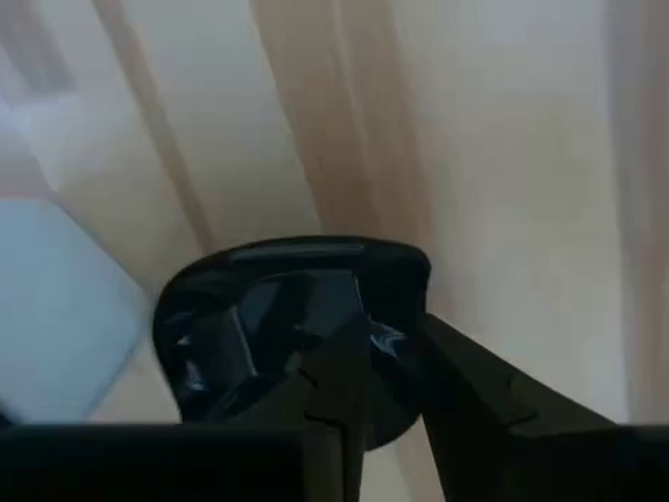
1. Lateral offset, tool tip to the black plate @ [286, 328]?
Maybe 2.9 cm left.
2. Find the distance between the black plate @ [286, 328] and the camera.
13.3 cm.
